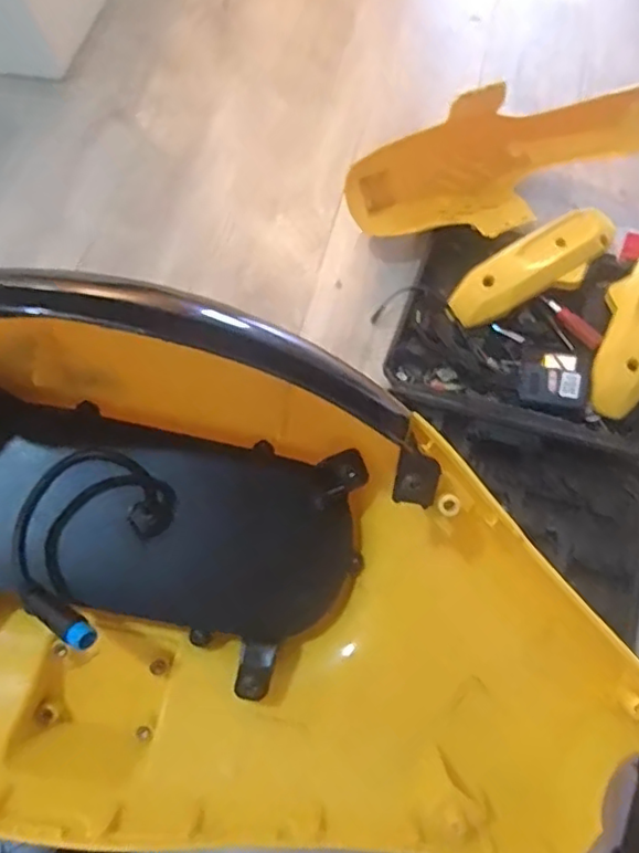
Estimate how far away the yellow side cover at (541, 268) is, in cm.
106.1
